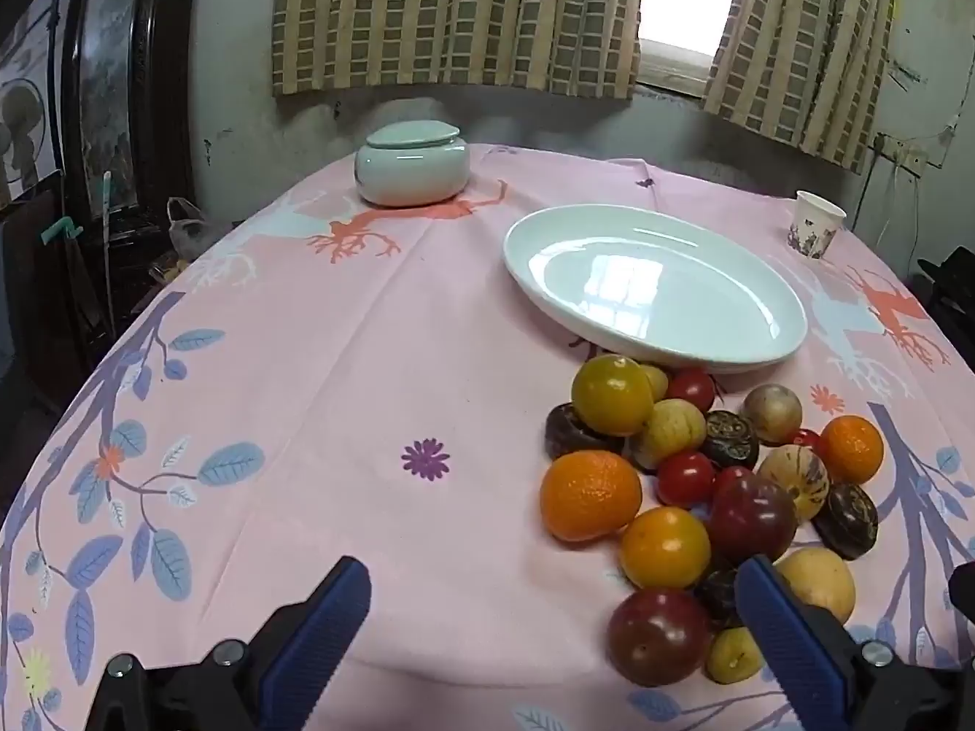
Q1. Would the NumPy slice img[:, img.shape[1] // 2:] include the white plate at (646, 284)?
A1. yes

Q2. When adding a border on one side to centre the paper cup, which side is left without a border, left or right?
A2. left

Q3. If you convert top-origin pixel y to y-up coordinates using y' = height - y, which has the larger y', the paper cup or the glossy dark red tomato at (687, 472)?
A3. the paper cup

